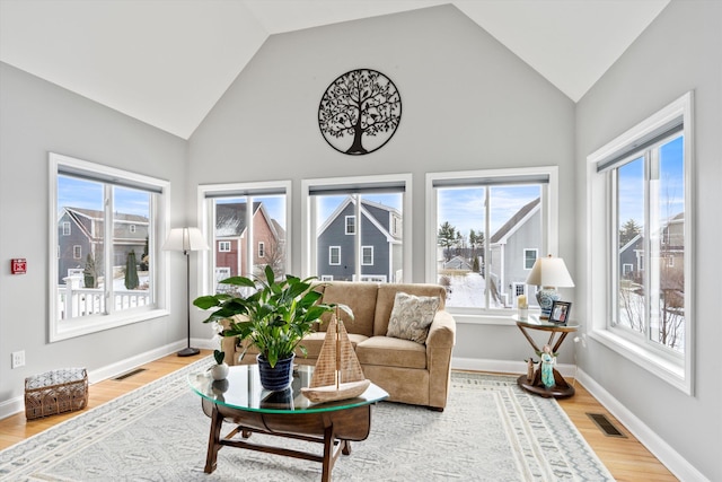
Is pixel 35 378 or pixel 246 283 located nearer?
pixel 246 283

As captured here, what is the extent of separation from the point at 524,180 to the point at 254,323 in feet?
9.99

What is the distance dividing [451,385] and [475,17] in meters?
3.61

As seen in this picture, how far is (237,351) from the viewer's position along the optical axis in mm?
3471

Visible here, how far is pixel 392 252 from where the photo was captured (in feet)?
14.0

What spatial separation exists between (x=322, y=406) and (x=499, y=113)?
3335 mm

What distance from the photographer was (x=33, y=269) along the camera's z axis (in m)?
3.09

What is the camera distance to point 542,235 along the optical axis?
3.87 metres

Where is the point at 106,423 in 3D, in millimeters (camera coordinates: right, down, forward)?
(-1842, 1323, 2713)

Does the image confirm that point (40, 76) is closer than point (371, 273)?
Yes

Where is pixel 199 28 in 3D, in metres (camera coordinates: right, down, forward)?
(-1.63, -2.13, 3.77)

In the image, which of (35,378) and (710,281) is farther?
(35,378)

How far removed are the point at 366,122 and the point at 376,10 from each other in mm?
1182

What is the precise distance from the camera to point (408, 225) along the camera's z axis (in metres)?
4.11

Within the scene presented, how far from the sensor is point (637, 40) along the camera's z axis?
2566 mm

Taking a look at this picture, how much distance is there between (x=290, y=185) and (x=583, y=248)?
10.4 feet

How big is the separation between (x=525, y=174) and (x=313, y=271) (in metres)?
2.57

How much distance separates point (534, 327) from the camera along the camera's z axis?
3.22 meters

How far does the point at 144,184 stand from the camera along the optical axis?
4230 millimetres

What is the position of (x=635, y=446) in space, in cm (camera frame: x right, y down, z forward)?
(176, 131, 240)

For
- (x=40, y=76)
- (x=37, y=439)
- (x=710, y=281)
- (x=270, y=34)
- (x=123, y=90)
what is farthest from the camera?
(x=270, y=34)

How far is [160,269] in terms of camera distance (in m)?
4.50

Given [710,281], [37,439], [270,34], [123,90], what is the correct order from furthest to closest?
[270,34] > [123,90] > [37,439] > [710,281]
